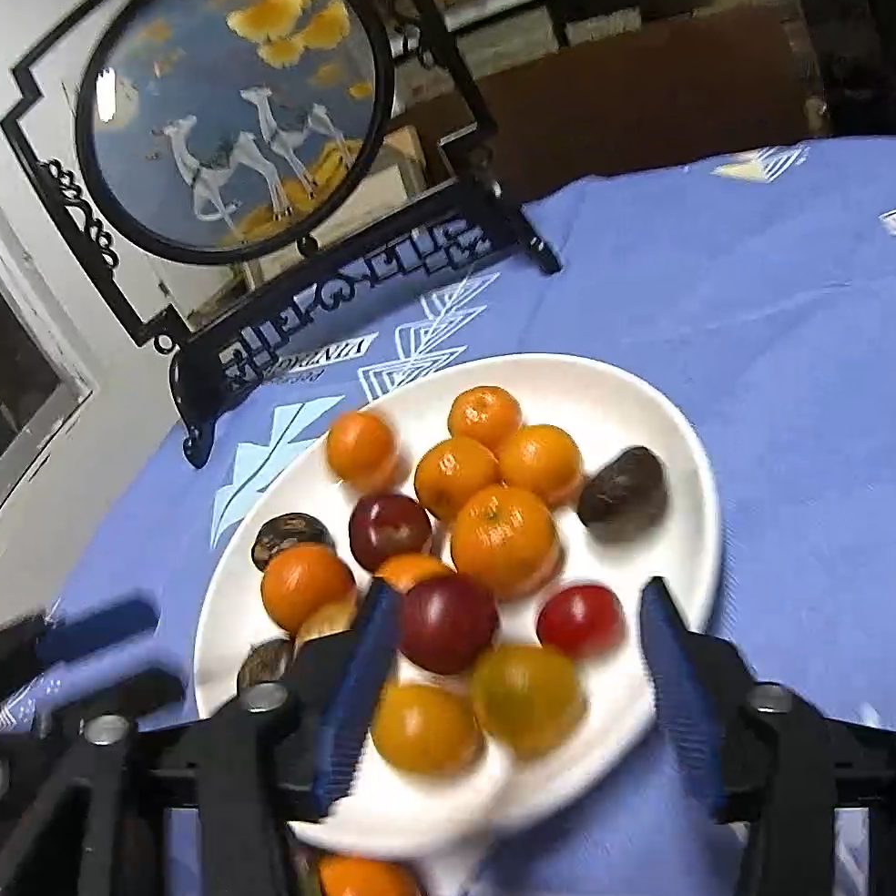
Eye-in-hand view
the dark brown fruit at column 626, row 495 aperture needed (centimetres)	3.9
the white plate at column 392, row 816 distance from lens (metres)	0.167
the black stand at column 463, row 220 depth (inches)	19.8
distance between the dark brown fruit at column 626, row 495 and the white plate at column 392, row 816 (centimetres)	15.2
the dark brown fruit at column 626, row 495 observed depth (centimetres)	21.7
